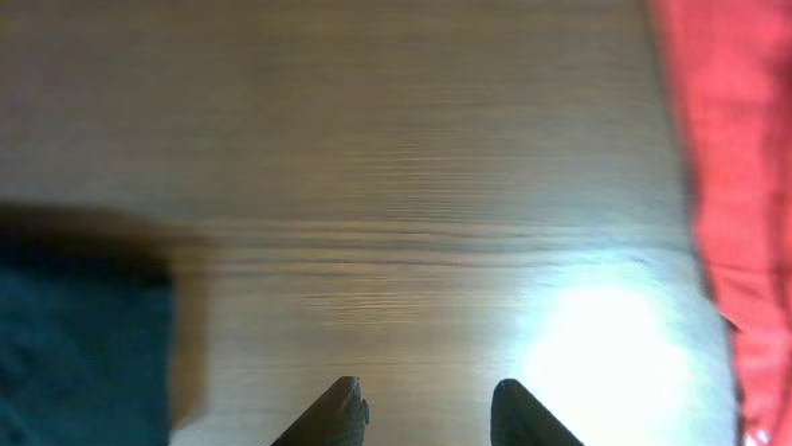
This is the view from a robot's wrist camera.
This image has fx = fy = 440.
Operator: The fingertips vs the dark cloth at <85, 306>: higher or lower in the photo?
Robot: lower
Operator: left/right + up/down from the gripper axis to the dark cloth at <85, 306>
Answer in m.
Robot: 0.204 m to the left, 0.072 m down
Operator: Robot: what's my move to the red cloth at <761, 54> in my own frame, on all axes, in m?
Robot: 0.171 m to the right, 0.066 m up, 0.170 m forward
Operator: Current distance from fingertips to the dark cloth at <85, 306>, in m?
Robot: 0.260 m
